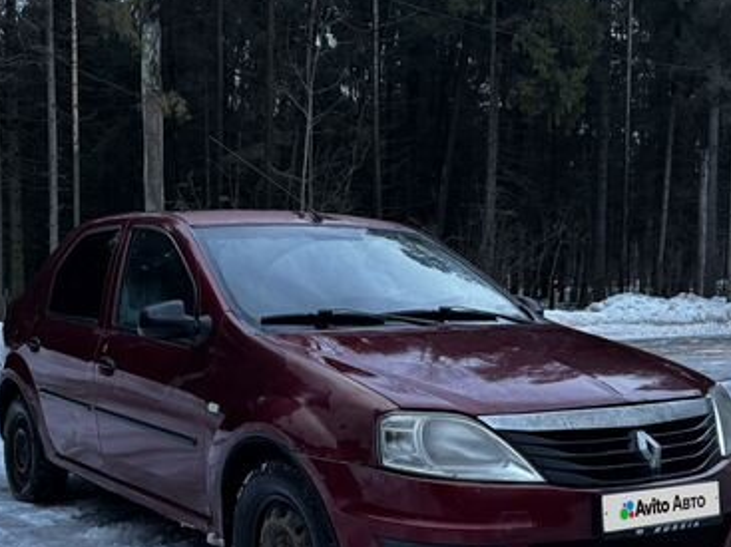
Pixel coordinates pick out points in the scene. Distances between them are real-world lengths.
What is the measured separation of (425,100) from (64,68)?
15.5 m

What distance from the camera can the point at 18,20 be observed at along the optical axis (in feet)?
96.2

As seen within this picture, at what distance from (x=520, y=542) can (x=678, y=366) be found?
1.48 metres

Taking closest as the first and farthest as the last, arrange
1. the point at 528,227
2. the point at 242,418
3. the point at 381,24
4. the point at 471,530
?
the point at 471,530 < the point at 242,418 < the point at 381,24 < the point at 528,227

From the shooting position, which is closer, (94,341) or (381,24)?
(94,341)

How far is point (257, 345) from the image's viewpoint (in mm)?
4309

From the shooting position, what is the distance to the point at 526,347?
4.56m

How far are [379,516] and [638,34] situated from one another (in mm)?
41898

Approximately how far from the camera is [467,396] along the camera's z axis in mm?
3818

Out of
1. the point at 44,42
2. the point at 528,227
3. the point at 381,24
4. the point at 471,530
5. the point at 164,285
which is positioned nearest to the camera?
the point at 471,530

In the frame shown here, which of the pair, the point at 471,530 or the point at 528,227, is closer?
the point at 471,530

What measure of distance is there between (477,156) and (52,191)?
823 inches

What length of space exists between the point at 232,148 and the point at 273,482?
3688 cm

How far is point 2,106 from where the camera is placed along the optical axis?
3647cm

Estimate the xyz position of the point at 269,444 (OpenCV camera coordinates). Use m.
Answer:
(-0.37, 0.65, 4.08)

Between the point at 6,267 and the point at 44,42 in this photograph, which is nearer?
the point at 44,42

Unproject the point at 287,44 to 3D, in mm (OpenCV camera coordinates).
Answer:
(-2750, -7982, 38147)

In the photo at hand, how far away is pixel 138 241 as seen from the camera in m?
5.59

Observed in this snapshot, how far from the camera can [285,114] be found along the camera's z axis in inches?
1536

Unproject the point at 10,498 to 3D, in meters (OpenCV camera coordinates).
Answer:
(-2.23, 1.42, 6.59)

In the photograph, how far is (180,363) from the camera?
4710 millimetres

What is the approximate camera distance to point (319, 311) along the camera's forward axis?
476 centimetres

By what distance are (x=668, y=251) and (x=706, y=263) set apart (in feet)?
57.7
